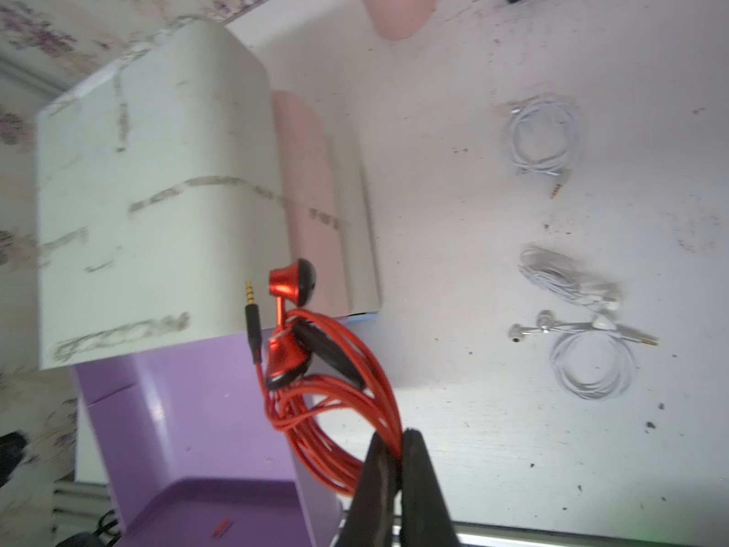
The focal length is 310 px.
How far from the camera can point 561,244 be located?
29.4 centimetres

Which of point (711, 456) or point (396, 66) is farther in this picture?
point (396, 66)

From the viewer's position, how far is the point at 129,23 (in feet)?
1.924

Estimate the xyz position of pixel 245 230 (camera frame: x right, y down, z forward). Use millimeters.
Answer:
(-72, -25, 195)

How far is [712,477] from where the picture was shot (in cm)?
23.1

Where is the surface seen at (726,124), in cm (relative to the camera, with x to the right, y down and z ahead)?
(32.4, -12.4, 24.5)

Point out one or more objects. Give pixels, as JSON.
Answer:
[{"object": "red earphones", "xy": [324, 379]}]

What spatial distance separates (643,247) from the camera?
26.4 centimetres

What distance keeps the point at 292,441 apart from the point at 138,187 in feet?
0.604

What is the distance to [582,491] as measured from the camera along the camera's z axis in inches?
10.63

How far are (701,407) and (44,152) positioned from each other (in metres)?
0.566

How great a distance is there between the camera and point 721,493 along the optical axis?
8.99 inches

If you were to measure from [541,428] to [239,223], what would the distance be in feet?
1.042

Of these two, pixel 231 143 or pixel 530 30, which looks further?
pixel 530 30

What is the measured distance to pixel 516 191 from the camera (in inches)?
12.48

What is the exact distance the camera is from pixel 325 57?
0.445m
